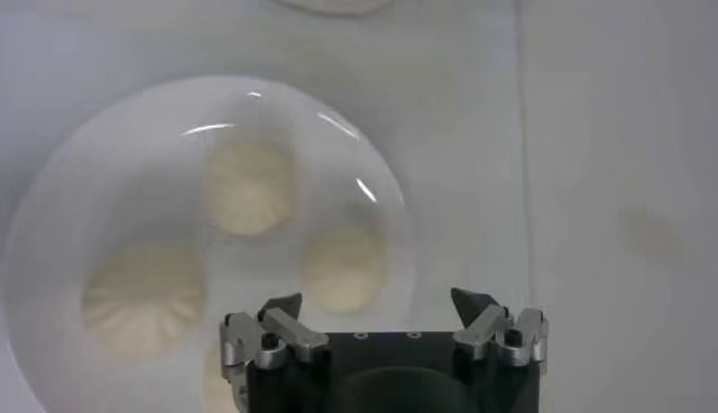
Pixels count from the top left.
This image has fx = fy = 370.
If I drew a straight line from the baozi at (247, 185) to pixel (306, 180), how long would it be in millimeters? Just about 53 mm.
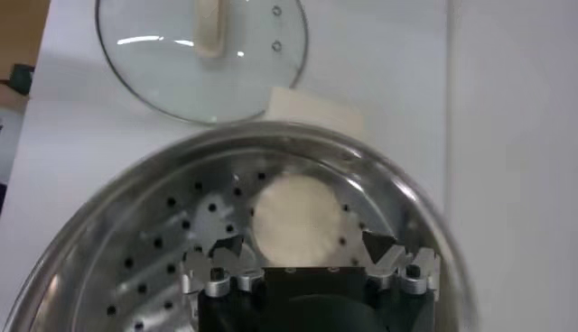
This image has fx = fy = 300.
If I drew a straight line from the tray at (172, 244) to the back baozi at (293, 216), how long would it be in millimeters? Just about 100 mm.
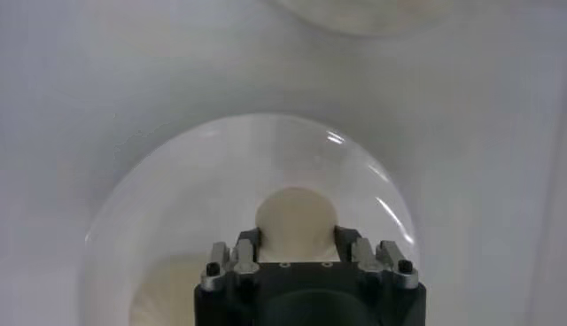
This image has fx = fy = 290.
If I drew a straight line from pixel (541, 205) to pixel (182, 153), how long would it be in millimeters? Just about 415 mm.
